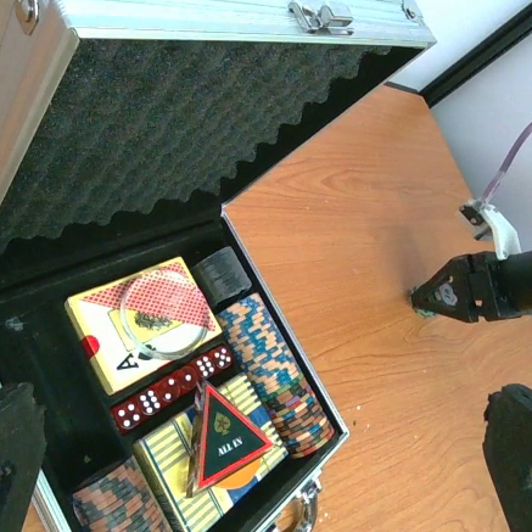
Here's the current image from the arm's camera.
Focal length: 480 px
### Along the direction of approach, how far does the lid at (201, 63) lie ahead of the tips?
approx. 0.125 m

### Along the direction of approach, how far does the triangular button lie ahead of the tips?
approx. 0.145 m

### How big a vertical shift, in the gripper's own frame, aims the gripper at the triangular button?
0.166 m down

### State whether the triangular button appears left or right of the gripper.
left

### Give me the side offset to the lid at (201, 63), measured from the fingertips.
0.025 m left

